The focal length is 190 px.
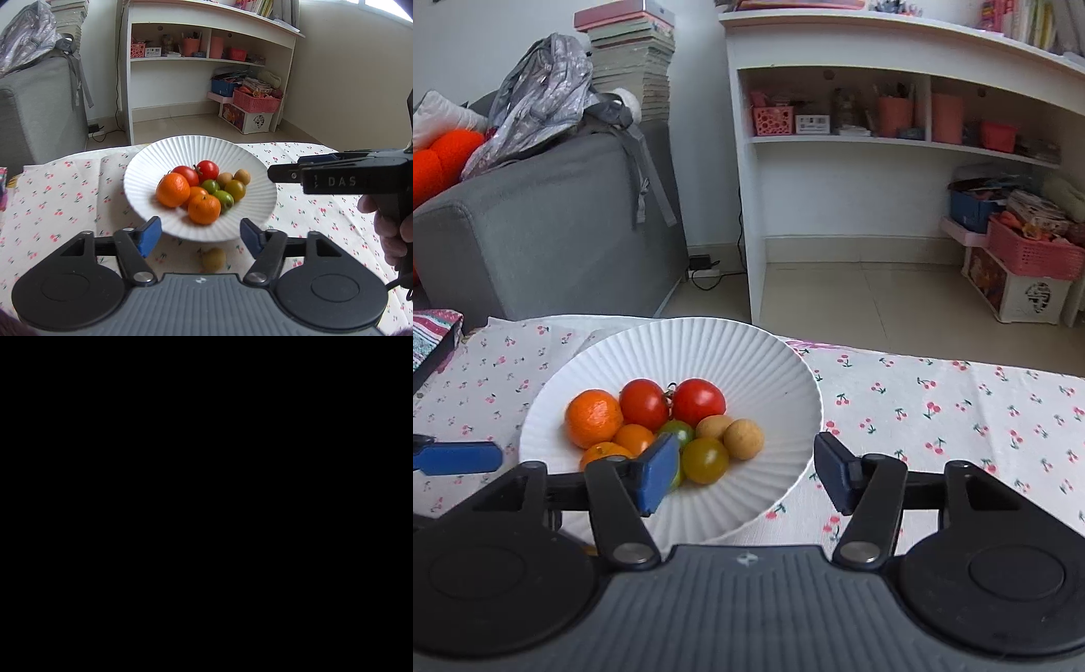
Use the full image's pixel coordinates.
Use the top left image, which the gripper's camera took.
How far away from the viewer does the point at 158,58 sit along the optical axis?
0.87 m

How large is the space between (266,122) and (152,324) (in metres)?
1.34

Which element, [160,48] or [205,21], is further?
[160,48]

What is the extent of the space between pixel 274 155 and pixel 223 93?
0.96 m

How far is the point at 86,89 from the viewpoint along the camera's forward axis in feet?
1.97

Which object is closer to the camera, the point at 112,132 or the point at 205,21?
the point at 205,21

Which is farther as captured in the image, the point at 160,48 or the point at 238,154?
the point at 160,48

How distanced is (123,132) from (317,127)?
122.0cm

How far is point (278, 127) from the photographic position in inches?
51.93

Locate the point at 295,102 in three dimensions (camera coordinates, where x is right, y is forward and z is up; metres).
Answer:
(0.642, 1.114, 0.500)

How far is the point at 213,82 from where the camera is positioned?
126.0 cm

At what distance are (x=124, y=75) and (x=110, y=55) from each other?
0.32m

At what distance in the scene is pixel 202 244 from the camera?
8.96 inches

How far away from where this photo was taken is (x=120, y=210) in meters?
0.25

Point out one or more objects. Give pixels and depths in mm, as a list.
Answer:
- white ribbed plate (144, 165): 275 mm
- cherry-print tablecloth (56, 197): 248 mm
- yellow-green tomato (235, 190): 252 mm

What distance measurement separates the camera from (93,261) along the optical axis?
6.3cm

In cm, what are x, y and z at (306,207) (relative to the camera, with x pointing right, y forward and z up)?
(18.1, 29.0, -5.3)

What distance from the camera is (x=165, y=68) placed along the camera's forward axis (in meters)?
1.09
